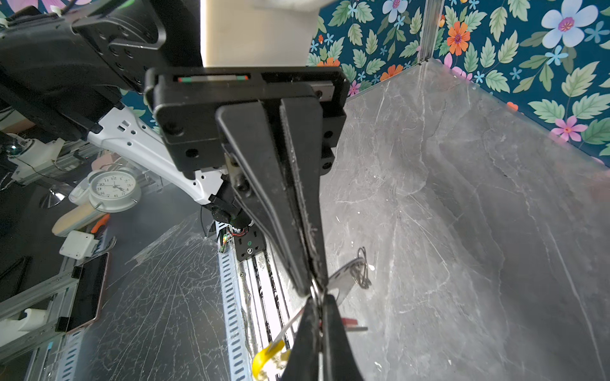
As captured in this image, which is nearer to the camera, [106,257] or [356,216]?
[356,216]

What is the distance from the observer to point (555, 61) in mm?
475

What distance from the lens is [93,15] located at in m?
0.161

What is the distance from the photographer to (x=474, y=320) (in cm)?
36.2

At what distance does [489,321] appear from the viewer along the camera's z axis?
358mm

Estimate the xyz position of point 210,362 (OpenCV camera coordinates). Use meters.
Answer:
(-0.209, 0.319, 0.407)

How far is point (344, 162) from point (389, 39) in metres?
0.452

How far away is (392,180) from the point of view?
1.758 ft

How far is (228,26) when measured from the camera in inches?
3.39

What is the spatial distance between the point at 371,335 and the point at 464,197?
0.335 meters

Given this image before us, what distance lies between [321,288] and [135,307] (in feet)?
2.071

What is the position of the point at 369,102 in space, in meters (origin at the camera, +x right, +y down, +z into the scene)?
(0.165, -0.253, 0.709)

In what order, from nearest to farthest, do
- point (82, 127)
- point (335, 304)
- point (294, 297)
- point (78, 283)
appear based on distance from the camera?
1. point (335, 304)
2. point (82, 127)
3. point (294, 297)
4. point (78, 283)

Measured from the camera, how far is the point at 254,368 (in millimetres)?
168

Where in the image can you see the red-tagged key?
[348,321]

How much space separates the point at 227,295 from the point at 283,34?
0.506m

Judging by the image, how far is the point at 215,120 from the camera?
3.93 inches

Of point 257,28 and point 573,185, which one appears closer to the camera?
point 257,28
